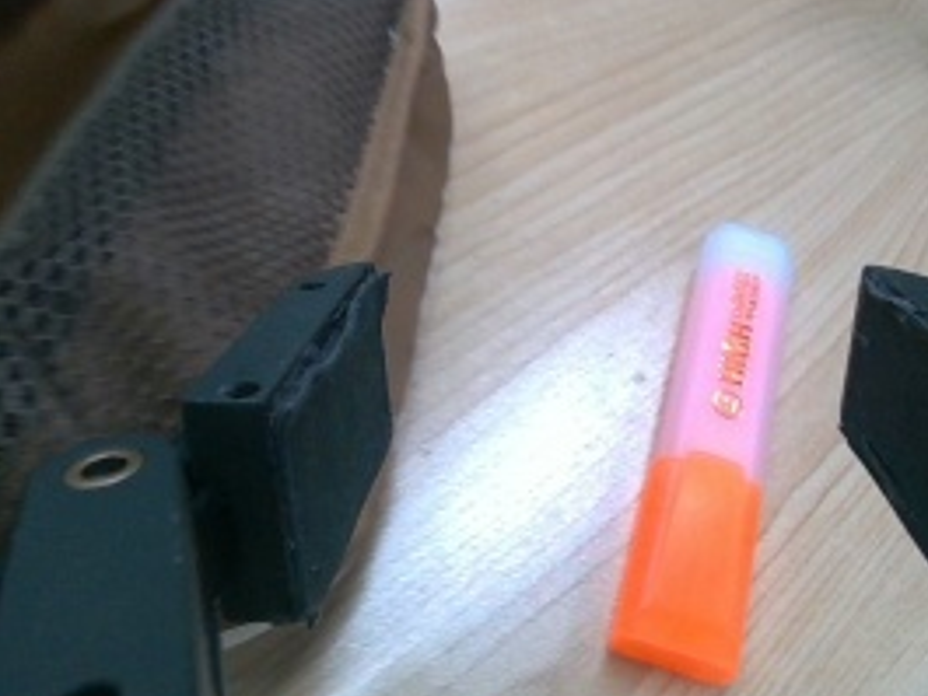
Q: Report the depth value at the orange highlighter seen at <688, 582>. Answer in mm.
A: 143 mm.
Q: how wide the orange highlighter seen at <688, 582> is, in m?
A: 0.022 m.
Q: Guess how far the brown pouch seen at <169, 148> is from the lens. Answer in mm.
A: 146 mm.
